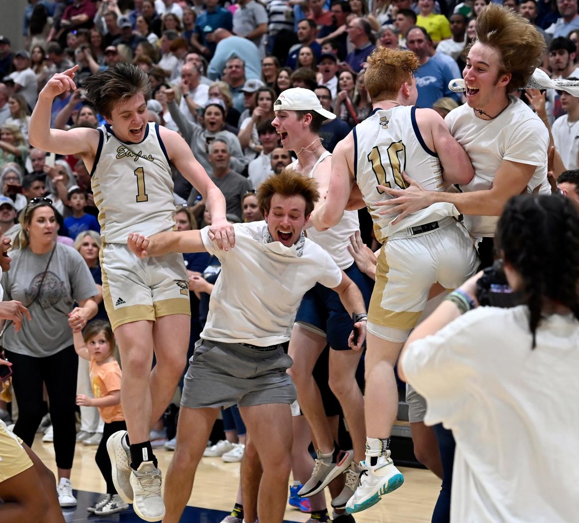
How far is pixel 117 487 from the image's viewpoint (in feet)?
14.4

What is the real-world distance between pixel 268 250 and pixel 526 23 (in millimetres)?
1652

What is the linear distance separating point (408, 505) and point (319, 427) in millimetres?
1150

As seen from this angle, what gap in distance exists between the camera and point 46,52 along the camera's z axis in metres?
14.2

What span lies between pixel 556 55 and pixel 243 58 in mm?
4791

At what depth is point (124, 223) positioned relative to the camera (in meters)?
4.29

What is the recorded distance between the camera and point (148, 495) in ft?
13.6

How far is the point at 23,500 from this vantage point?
149 inches

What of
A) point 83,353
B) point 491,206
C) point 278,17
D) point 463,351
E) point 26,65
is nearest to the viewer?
point 463,351

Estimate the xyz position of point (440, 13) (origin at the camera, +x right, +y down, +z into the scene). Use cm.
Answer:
(192, -316, 1047)

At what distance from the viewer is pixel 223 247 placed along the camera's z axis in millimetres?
4071

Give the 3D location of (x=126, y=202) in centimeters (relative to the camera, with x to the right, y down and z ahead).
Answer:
(-85, -30, 428)

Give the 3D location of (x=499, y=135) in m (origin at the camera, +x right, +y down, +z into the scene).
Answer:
(0.96, -0.58, 3.76)

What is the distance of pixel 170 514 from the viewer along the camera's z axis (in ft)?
13.9

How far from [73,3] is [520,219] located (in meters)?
14.7

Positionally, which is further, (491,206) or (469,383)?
(491,206)

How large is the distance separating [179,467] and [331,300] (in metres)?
1.38

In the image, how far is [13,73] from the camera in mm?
13808

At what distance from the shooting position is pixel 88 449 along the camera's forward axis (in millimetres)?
7758

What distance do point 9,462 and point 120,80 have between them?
1.93 meters

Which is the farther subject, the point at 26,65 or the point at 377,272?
the point at 26,65

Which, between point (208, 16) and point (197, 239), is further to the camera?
point (208, 16)

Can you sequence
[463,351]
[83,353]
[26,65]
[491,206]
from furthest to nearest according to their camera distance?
[26,65] > [83,353] > [491,206] > [463,351]
